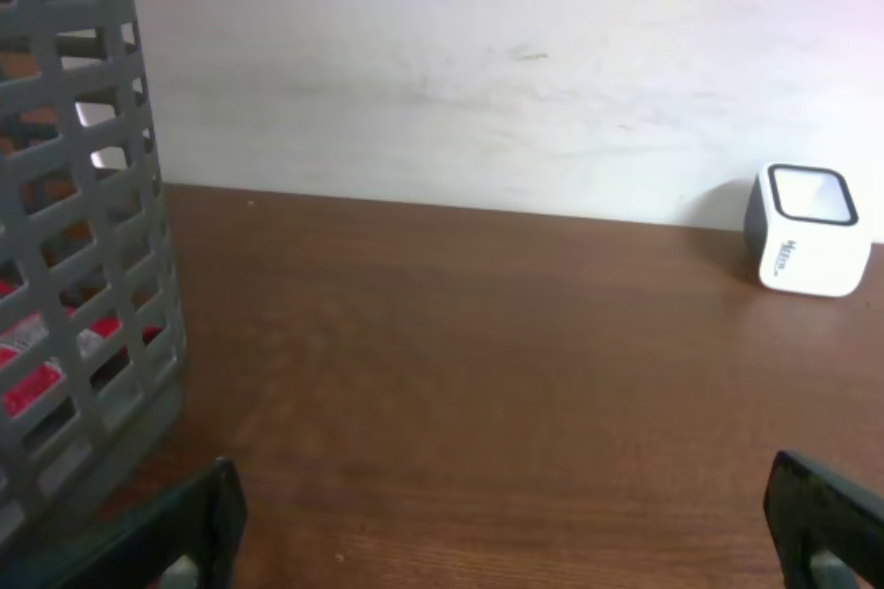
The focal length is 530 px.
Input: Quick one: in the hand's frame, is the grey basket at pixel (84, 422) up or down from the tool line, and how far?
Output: 0.075 metres down
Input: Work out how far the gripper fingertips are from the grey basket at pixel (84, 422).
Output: approximately 0.222 metres
